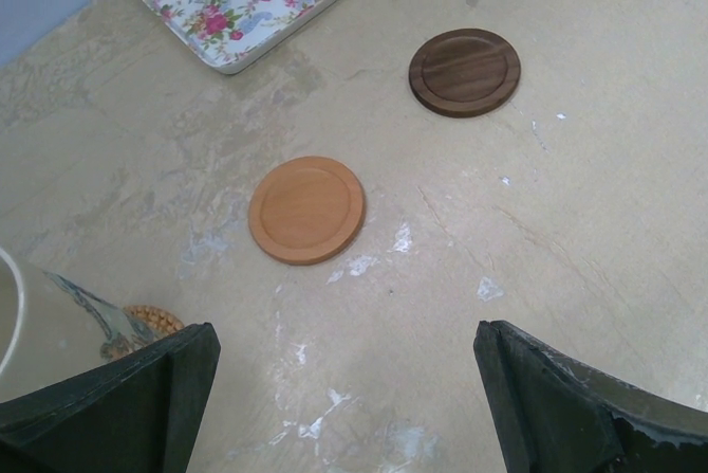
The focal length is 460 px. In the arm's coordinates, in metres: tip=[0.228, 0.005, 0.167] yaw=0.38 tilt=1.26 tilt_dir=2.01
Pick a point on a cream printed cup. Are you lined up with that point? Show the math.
Cream printed cup: at (18, 330)
Where the gripper would land, going straight down: (403, 398)
Offset right in the image ≈ -0.138 m
Offset up in the image ≈ 0.010 m
Image right, in the arm's axes = (cos(yaw), sin(yaw)) = (cos(0.38), sin(0.38)) = (0.929, 0.371)
Image up, in the arm's axes = (-sin(yaw), cos(yaw)) = (-0.371, 0.929)
Move = offset right * image right + offset up * image up = -0.138 * (0.929, 0.371) + 0.010 * (-0.371, 0.929) = (-0.132, -0.042) m
Goal = tip + move = (0.228, 0.005) + (-0.132, -0.042) = (0.096, -0.037) m
Length of the move = sqrt((-0.132)^2 + (-0.042)^2) = 0.139 m
Lined up (within 0.02 m)? 0.139 >= 0.02, so no
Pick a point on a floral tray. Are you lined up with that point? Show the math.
Floral tray: at (229, 31)
Where the gripper would land, going straight down: (403, 398)
Offset right in the image ≈ -0.156 m
Offset up in the image ≈ 0.339 m
Image right, in the arm's axes = (cos(yaw), sin(yaw)) = (cos(0.38), sin(0.38)) = (0.929, 0.371)
Image up, in the arm's axes = (-sin(yaw), cos(yaw)) = (-0.371, 0.929)
Move = offset right * image right + offset up * image up = -0.156 * (0.929, 0.371) + 0.339 * (-0.371, 0.929) = (-0.271, 0.257) m
Goal = tip + move = (0.228, 0.005) + (-0.271, 0.257) = (-0.043, 0.262) m
Length of the move = sqrt((-0.271)^2 + 0.257^2) = 0.373 m
Lined up (within 0.02 m)? 0.373 >= 0.02, so no
